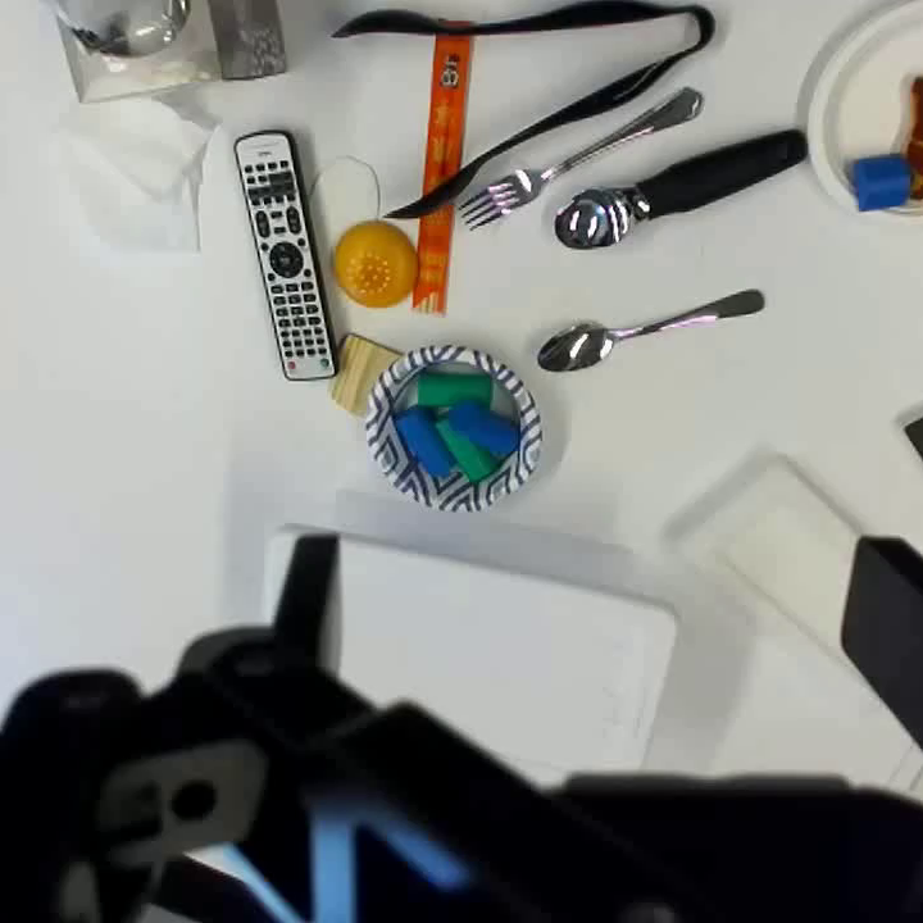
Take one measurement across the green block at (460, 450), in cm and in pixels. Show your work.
Real size ≈ 5.7 cm
Opposite edges: (438, 432), (489, 474)
Size in pixels = √((489 - 438)² + (474 - 432)²) = 66 px
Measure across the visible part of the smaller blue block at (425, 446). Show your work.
Real size ≈ 6.7 cm
Opposite edges: (408, 409), (440, 478)
Size in pixels = √((440 - 408)² + (478 - 409)²) = 76 px
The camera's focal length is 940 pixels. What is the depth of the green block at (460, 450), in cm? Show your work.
Depth = focal length · real size / size in pixels = 940 · 5.7 / 66 = 81.2 cm
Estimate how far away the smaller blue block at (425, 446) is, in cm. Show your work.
Depth = focal length · real size / size in pixels = 940 · 6.7 / 76 = 82.9 cm
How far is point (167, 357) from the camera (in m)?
0.875
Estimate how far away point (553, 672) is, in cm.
85.9
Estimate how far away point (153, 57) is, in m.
0.644
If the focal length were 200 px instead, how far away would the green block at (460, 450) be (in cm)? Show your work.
Depth = focal length · real size / size in pixels = 200 · 5.7 / 66 = 17.3 cm
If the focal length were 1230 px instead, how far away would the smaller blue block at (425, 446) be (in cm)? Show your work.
Depth = focal length · real size / size in pixels = 1230 · 6.7 / 76 = 108.4 cm
